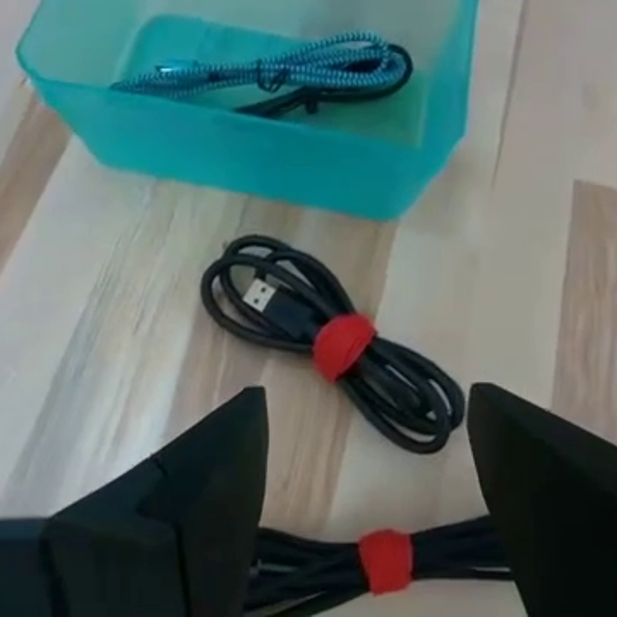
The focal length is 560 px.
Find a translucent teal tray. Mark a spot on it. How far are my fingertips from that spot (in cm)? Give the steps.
Where the fingertips would meet: pixel (369, 411), depth ≈ 11.0 cm
Translucent teal tray: pixel (348, 160), depth ≈ 23.6 cm
Ahead = object depth - fingertip depth = 23.6 - 11.0 = 12.6 cm
Right of the fingertips ≈ 0.3 cm
Down from the fingertips ≈ -8.4 cm
Distance = √(ahead² + right² + down²) = √(12.6² + 0.3² + (-8.4)²) = 15.1 cm
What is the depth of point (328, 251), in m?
0.272
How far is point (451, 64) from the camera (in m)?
0.274
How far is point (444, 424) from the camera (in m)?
0.231
